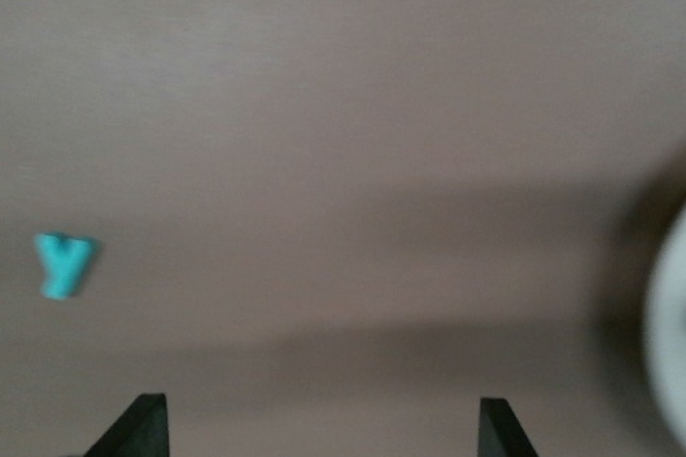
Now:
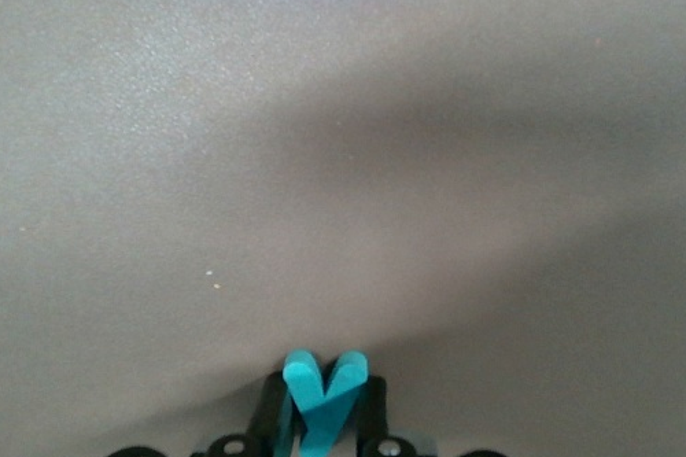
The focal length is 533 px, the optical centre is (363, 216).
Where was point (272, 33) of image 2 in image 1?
[92, 49]
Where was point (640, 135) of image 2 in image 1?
[279, 154]
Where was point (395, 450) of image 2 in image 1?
on the gripper
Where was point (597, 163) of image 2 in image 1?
[254, 164]
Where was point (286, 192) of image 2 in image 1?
[83, 137]
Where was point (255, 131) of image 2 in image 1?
[73, 99]
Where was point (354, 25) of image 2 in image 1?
[136, 55]
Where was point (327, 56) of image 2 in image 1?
[118, 68]
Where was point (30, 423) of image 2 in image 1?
out of view
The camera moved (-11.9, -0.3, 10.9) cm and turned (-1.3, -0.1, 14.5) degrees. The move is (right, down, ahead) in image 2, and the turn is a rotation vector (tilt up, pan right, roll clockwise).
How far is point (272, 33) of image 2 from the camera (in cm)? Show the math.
In image 1: (92, 49)
Lens distortion: small
Corrected for the turn = (92, 49) rotated by (1.3, 0.1, -14.5) degrees = (57, 110)
Parallax in x = 57 - 272 = -215 px
Pixels from centre = 57 - 363 = -306 px
Depth = (focal length × move right - pixels from centre × move ahead) / parallax = (533 × (-11.9) - (-306) × 10.9) / (-215) = (-6342.7 - (-3335.4)) / (-215) = -3007.3 / (-215) = 14.0 cm
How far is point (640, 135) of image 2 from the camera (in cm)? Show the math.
In image 1: (279, 154)
Lens distortion: small
Corrected for the turn = (279, 154) rotated by (1.3, 0.1, -14.5) degrees = (265, 165)
Parallax in x = 265 - 640 = -375 px
Pixels from centre = 265 - 363 = -98 px
Depth = (focal length × move right - pixels from centre × move ahead) / parallax = (533 × (-11.9) - (-98) × 10.9) / (-375) = (-6342.7 - (-1068.2)) / (-375) = -5274.5 / (-375) = 14.1 cm
